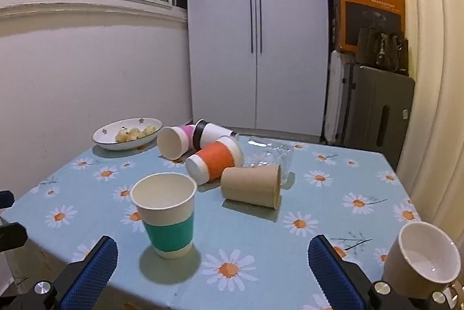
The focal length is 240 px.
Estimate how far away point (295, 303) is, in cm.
21.9
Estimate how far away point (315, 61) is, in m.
1.367
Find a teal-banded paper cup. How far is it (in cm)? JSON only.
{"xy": [163, 198], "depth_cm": 29.4}
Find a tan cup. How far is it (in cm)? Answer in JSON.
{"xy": [251, 184], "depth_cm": 34.6}
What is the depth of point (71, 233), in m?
0.321
